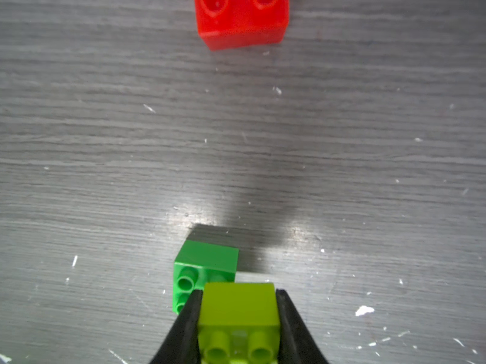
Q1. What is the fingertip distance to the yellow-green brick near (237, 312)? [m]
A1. 0.02 meters.

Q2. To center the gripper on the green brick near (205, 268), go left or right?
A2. Left.

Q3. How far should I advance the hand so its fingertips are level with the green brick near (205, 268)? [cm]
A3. 1 centimeter.

